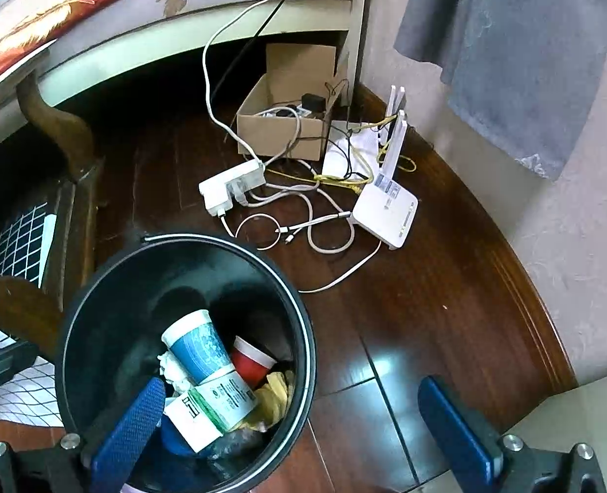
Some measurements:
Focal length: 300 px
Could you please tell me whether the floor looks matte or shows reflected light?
The floor shows reflected light, with a bright glare on its glossy surface.
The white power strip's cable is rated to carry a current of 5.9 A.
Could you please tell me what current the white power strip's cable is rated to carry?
The power strip's cable is rated to carry 5.9 A.
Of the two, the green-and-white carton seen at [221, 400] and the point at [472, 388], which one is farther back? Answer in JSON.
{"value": "point at [472, 388]"}
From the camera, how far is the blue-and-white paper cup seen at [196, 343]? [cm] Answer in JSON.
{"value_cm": 32.6}
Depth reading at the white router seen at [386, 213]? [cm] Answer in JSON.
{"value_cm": 55.4}
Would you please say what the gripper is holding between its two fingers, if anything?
The gripper isn't holding anything between its fingers, which are wide open.
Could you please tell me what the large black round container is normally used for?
Holding rubbish
